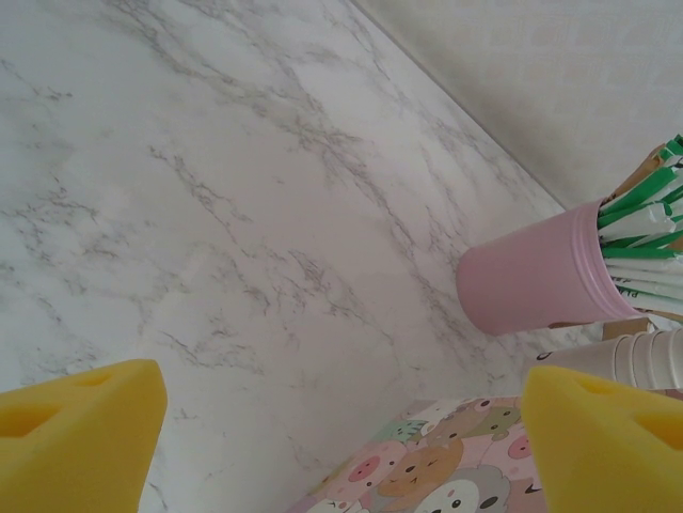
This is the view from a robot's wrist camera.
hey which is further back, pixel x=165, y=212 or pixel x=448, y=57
Pixel x=448, y=57
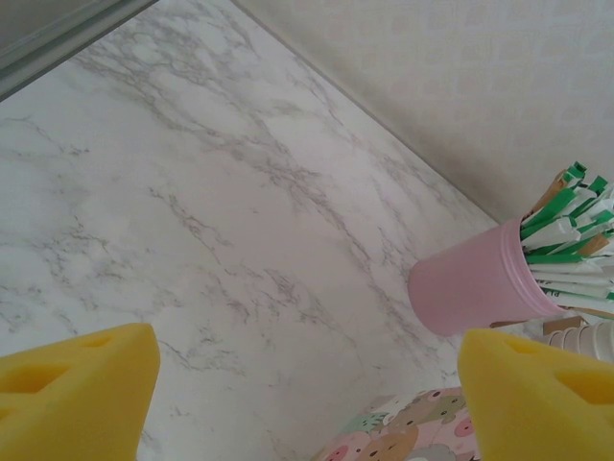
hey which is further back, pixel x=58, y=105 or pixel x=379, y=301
Pixel x=379, y=301
